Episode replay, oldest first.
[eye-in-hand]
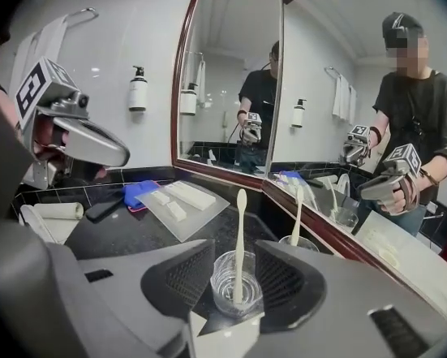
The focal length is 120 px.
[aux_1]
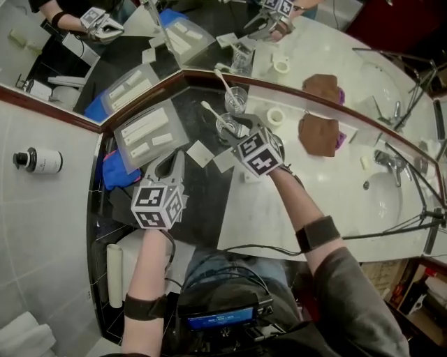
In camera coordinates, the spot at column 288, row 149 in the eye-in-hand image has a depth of 683 millimeters.
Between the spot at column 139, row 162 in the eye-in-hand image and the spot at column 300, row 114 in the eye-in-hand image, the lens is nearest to the spot at column 139, row 162 in the eye-in-hand image.
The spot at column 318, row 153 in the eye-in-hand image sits 810 millimeters from the camera.
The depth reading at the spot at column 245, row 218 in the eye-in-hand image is 372 millimeters.
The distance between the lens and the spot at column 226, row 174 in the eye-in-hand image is 389 millimeters.
